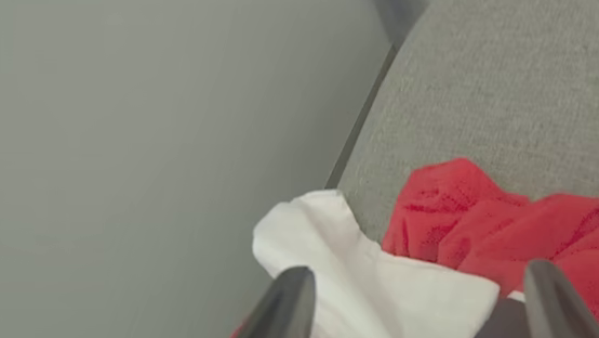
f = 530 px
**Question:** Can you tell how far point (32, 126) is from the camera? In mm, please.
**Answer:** 326 mm.

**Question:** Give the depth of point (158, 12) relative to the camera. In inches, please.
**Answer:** 14.4 in.

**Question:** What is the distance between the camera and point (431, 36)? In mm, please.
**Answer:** 284 mm.

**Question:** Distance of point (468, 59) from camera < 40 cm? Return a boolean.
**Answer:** True

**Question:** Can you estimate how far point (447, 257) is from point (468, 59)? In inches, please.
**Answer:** 5.1 in.

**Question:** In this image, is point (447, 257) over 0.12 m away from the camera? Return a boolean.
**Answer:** True

